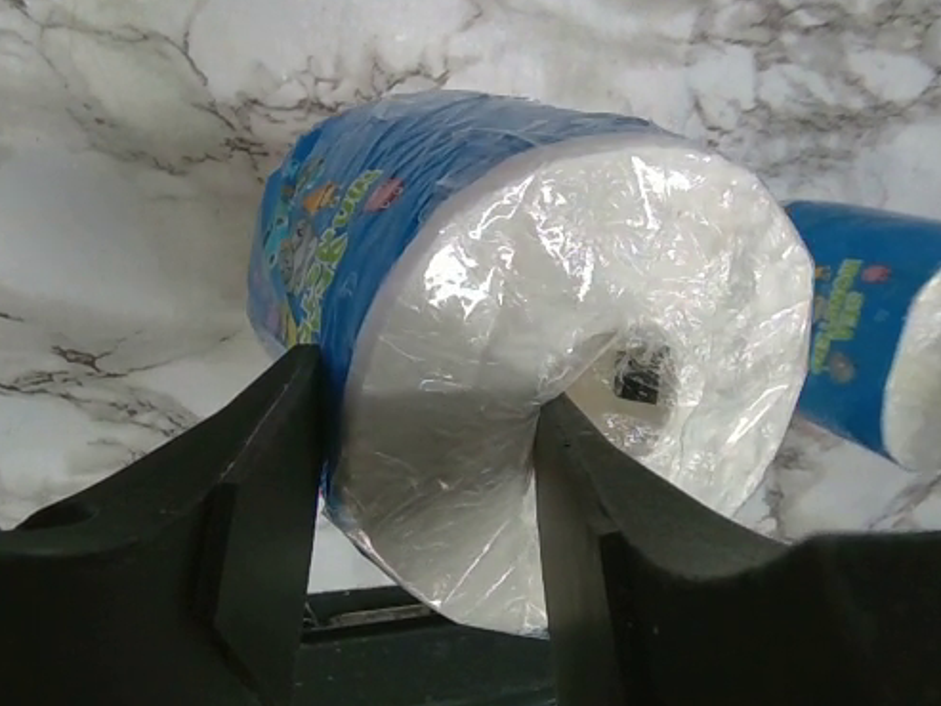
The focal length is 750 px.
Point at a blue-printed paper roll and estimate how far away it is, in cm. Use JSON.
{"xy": [928, 323], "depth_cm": 30.2}
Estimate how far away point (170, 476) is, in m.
0.093
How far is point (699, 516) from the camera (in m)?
0.081
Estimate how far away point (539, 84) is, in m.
0.308
